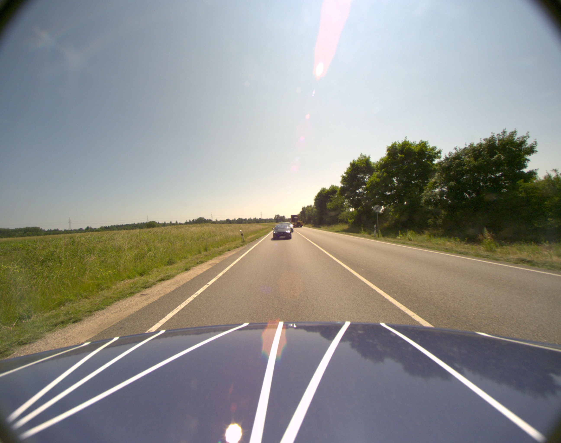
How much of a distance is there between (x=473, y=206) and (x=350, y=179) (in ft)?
56.9

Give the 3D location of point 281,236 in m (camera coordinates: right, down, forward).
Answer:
(-0.06, 1.18, 17.49)

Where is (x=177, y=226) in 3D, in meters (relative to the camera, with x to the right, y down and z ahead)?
(-19.85, 0.55, 37.59)

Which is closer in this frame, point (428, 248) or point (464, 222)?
point (428, 248)

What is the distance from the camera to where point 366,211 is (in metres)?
29.7

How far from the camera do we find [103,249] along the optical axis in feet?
31.6

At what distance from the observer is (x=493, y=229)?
11.6 m

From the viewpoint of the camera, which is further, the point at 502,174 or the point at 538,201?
the point at 502,174

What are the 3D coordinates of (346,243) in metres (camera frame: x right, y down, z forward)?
(4.46, 1.38, 13.53)

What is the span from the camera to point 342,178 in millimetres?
29378

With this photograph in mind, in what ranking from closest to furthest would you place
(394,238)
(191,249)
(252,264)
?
(252,264), (191,249), (394,238)

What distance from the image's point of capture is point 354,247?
11.6 meters

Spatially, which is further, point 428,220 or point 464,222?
point 428,220

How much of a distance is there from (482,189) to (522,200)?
2557 millimetres

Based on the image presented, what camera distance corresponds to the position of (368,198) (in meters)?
26.3

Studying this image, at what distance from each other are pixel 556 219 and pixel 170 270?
17.2 metres

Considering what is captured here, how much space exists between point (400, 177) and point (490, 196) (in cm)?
829

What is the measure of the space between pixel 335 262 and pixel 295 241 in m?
8.40

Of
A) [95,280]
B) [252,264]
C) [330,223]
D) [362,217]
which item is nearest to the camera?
[95,280]

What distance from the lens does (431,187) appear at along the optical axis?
15.8 metres

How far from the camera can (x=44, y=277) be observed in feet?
18.4

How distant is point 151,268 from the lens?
7.82 meters

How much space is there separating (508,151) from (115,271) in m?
21.0
